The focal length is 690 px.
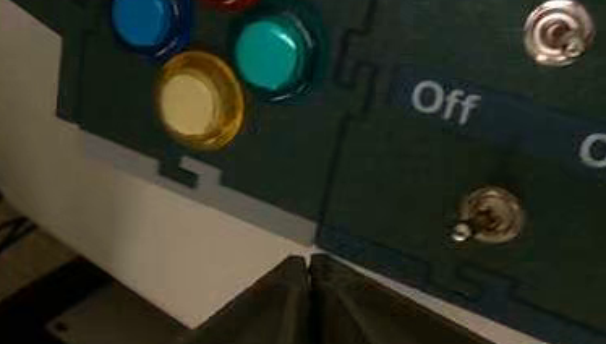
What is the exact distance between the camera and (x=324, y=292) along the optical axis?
122mm

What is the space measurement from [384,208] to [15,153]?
0.826 feet

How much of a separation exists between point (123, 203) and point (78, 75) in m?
0.121

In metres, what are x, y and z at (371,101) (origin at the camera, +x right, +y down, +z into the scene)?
(0.020, -0.021, 0.207)

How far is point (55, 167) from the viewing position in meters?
0.371

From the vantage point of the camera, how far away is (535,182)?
19.4 cm

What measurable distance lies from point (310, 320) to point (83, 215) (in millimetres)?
274

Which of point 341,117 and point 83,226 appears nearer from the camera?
point 341,117

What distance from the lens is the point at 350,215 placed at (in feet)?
0.721

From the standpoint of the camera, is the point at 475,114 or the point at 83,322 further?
the point at 83,322

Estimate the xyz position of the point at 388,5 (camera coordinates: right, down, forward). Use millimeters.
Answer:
(24, -48, 198)

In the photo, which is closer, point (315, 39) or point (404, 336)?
point (404, 336)

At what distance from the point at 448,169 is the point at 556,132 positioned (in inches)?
1.24

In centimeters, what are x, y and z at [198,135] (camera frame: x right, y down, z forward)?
(-3.5, -1.2, 22.5)

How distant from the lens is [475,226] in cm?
20.1

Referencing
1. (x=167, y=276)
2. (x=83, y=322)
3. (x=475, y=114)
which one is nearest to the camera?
(x=475, y=114)

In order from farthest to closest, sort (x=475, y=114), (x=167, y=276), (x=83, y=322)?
(x=83, y=322) > (x=167, y=276) > (x=475, y=114)

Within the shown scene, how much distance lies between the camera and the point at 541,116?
18.9cm

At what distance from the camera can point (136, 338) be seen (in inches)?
21.39

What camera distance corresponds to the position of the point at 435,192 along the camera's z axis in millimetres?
207

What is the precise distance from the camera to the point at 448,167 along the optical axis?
0.667ft

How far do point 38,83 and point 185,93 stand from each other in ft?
0.553

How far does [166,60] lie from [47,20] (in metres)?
0.052
